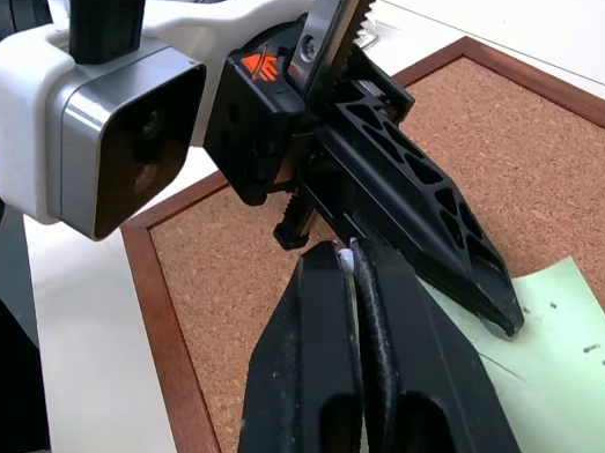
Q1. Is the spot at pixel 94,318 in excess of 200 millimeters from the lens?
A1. yes

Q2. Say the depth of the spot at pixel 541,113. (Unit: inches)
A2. 10.7 inches

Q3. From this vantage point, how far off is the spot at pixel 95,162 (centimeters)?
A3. 9.5 centimeters

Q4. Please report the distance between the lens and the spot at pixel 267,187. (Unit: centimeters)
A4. 13.4 centimeters

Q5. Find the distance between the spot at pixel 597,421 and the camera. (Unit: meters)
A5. 0.097 meters

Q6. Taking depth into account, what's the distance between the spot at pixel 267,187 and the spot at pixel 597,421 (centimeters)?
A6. 9.7 centimeters

